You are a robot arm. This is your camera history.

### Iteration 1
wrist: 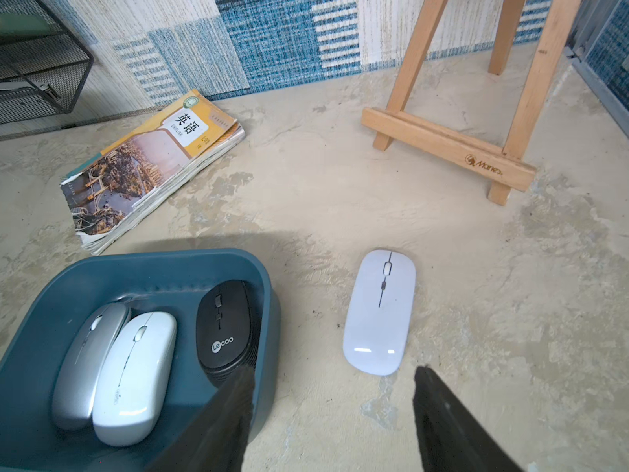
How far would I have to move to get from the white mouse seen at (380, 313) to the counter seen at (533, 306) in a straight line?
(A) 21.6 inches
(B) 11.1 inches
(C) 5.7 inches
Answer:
C
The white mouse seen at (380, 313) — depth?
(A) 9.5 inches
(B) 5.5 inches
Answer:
A
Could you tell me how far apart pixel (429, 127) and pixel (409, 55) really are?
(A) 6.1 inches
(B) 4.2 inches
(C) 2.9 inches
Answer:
C

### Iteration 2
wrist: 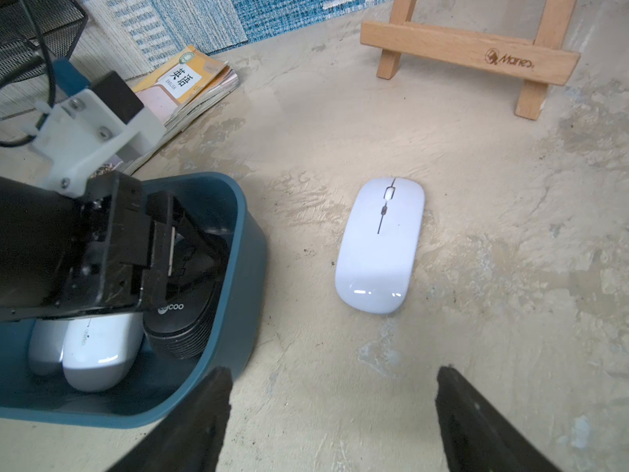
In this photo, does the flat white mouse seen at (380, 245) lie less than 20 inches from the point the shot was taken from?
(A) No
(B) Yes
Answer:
B
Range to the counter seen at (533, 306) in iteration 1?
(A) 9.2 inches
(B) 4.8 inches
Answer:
A
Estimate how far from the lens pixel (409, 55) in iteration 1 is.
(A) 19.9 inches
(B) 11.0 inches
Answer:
B
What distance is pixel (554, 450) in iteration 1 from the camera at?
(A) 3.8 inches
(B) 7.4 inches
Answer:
B
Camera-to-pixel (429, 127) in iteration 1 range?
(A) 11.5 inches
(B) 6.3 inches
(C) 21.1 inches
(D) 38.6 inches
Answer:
A
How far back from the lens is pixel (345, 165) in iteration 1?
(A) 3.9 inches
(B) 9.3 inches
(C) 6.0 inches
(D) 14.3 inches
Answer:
D
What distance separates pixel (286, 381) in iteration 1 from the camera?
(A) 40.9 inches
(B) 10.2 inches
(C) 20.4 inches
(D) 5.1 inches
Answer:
B
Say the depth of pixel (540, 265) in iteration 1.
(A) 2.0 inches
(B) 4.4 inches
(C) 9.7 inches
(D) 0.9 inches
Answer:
C
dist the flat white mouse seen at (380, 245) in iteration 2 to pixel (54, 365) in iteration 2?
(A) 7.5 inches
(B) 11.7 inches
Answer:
B
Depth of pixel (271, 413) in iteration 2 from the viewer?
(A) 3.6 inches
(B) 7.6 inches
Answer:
B
